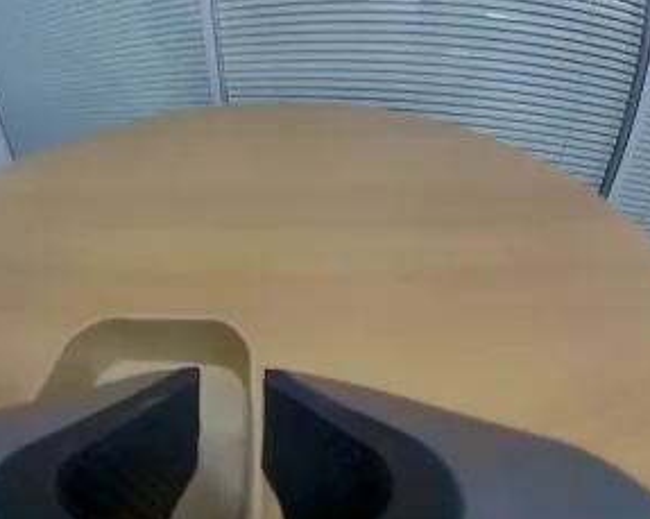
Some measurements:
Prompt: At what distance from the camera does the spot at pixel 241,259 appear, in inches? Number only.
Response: 12.3

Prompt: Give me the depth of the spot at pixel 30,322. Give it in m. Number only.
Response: 0.227

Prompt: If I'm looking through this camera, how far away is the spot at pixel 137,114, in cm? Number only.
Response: 89.2

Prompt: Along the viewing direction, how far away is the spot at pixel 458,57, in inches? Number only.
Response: 27.7

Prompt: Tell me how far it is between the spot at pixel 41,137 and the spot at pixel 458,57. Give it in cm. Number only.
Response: 147.1

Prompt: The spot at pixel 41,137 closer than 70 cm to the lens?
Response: nope

